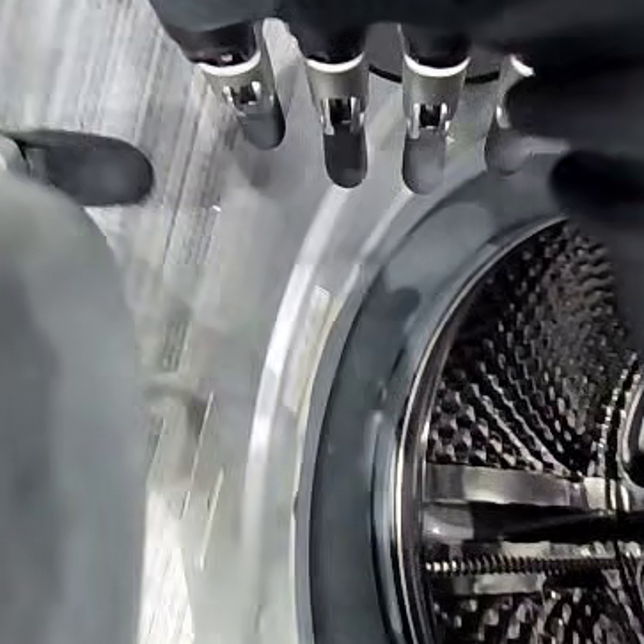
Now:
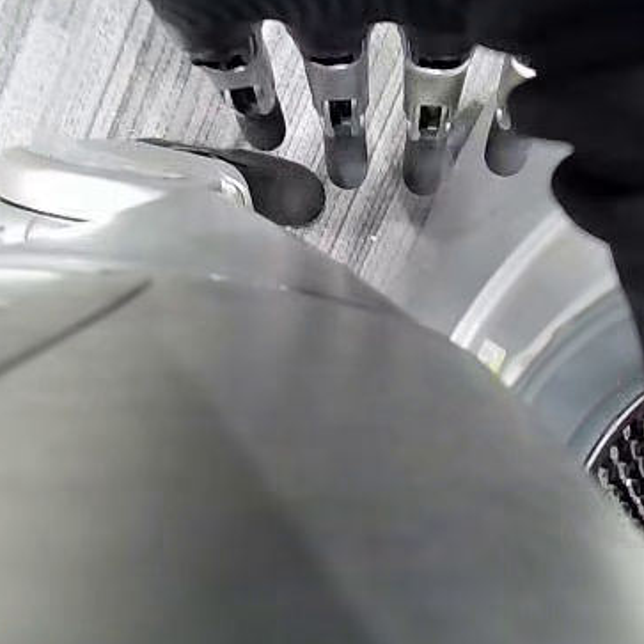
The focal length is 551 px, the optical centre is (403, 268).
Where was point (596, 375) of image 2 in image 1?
[408, 299]
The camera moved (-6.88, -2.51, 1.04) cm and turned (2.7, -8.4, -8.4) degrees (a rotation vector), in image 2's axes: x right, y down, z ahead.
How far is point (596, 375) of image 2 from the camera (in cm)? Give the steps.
Same point in image 1: (408, 299)
Lens distortion: small
Corrected for the turn = (408, 299) rotated by (-2.7, 8.4, 8.4) degrees = (483, 332)
Disparity in x = 483 - 596 = -113 px
Pixels from centre = 483 - 403 = 80 px
Depth = (focal length * move right - pixels from centre * move ahead) / disparity = (551 * (-6.88) - 80 * 1.04) / (-113) = (-3790.88 - 83.2) / (-113) = -3874.08 / (-113) = 34.3 cm
